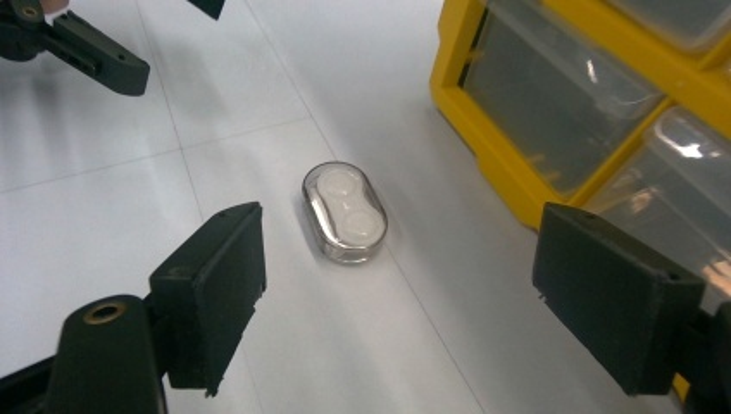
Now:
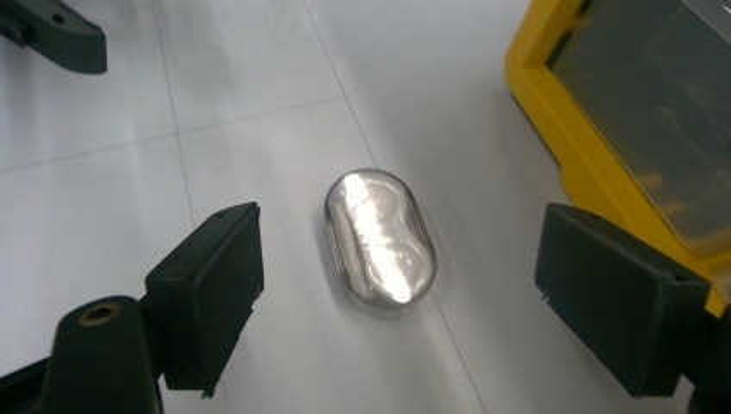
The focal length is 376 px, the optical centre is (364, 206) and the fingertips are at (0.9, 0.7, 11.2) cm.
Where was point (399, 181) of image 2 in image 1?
[357, 169]
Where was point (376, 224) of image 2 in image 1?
[342, 199]
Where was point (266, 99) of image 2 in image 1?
[250, 120]
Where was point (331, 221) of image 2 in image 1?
[308, 200]
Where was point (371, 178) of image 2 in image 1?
[335, 168]
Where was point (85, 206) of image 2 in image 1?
[112, 205]
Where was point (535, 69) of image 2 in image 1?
[450, 88]
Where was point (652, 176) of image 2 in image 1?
[538, 157]
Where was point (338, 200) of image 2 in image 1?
[312, 186]
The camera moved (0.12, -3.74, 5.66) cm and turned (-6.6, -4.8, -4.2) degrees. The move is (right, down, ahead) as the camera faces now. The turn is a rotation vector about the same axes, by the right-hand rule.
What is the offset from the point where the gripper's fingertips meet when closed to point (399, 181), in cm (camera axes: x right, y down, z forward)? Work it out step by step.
Same point in image 1: (357, 169)
Lens distortion: small
Without the rotation = (357, 169) rotated by (6.6, 4.8, 4.2) degrees = (393, 125)
Shift in y = 125 - 181 = -56 px
Pixels from centre = 125 - 206 = -81 px
Depth = (focal length · move down - pixels from centre · move ahead) / shift = (376 · (-3.74) - (-81) · 5.66) / (-56) = (-1406.24 - (-458.46)) / (-56) = -947.78 / (-56) = 16.9 cm
Right of the camera = (x - centre x) · depth / focal length = (399 - 364) · 16.9 / 376 = 1.6 cm
Down from the camera = (y - centre y) · depth / focal length = (181 - 206) · 16.9 / 376 = -1.1 cm
Offset = (right, down, depth) - fingertips = (1.6, -1.1, 16.9) - (0.9, 0.7, 11.2) = (0.7, -1.8, 5.7) cm
Is that point where the fingertips would close? no
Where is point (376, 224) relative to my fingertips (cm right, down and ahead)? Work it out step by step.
Same point in image 1: (342, 199)
Lens distortion: small
Without the rotation = (342, 199) rotated by (6.6, 4.8, 4.2) degrees = (376, 155)
Shift in y = 155 - 224 = -69 px
Pixels from centre = 155 - 206 = -51 px
Depth = (focal length · move down - pixels from centre · move ahead) / shift = (376 · (-3.74) - (-51) · 5.66) / (-69) = (-1406.24 - (-288.66)) / (-69) = -1117.58 / (-69) = 16.2 cm
Right of the camera = (x - centre x) · depth / focal length = (376 - 364) · 16.2 / 376 = 0.5 cm
Down from the camera = (y - centre y) · depth / focal length = (224 - 206) · 16.2 / 376 = 0.8 cm
Offset = (right, down, depth) - fingertips = (0.5, 0.8, 16.2) - (0.9, 0.7, 11.2) = (-0.4, 0.1, 5.0) cm
Is that point where the fingertips would close? no
